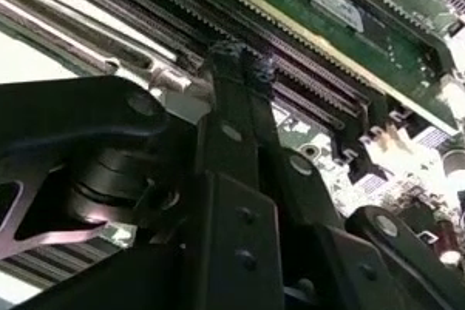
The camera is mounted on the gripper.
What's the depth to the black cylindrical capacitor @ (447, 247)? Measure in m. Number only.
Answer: 0.179
